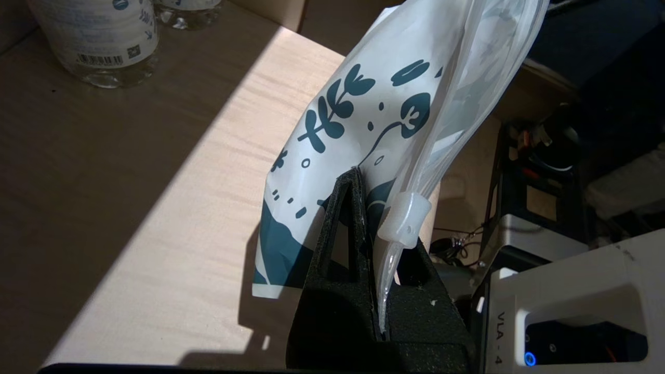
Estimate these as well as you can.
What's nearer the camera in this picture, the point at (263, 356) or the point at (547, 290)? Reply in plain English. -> The point at (263, 356) is nearer.
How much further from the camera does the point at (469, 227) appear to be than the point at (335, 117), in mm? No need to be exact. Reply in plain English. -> My estimate is 427 mm.
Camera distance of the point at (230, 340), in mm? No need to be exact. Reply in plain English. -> The point at (230, 340) sits about 199 mm away.
